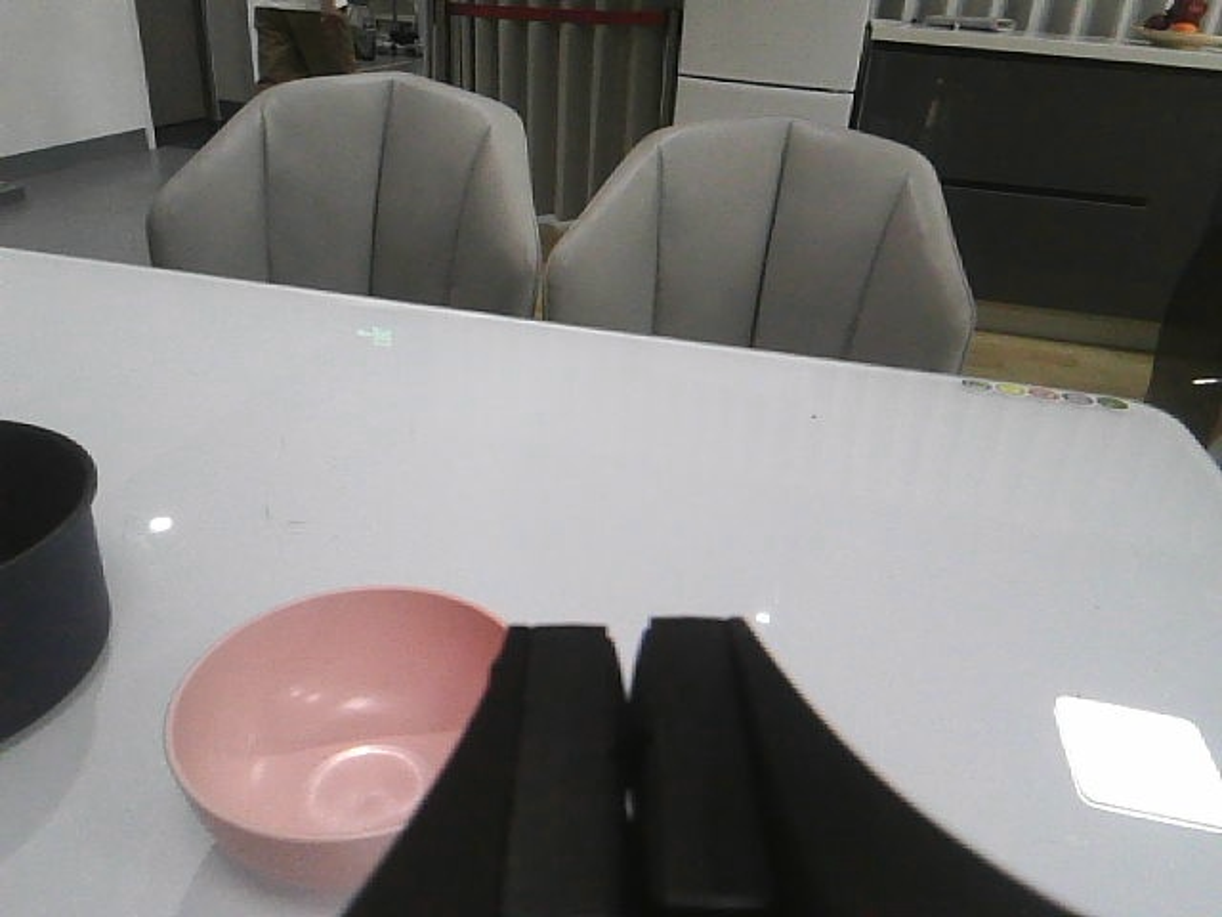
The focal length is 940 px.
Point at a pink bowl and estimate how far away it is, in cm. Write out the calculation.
Location: (316, 725)
Edge pixels: (235, 859), (390, 587)
Size in pixels = sqrt((390 - 235)^2 + (859 - 587)^2) = 313 px
Physical size ≈ 12.8 cm
Distance = focal length * physical size / size in pixels = 940 * 12.8 / 313 = 38.4 cm
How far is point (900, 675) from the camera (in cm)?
47.9
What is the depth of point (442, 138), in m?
1.174
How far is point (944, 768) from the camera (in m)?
0.422
